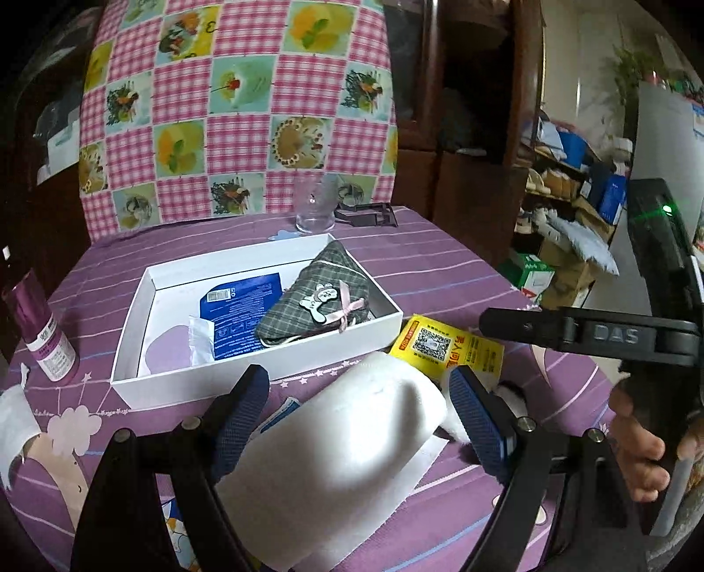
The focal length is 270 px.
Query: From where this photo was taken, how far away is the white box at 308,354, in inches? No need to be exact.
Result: Around 8 in.
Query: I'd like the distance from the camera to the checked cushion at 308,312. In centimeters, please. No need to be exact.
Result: Around 22 cm.
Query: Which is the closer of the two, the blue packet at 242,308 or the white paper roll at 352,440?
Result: The white paper roll.
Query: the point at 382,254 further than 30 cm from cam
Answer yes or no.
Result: Yes.
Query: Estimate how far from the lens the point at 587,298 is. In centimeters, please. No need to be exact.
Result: Around 116 cm.
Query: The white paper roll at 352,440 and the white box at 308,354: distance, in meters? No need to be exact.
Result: Around 0.10 m.
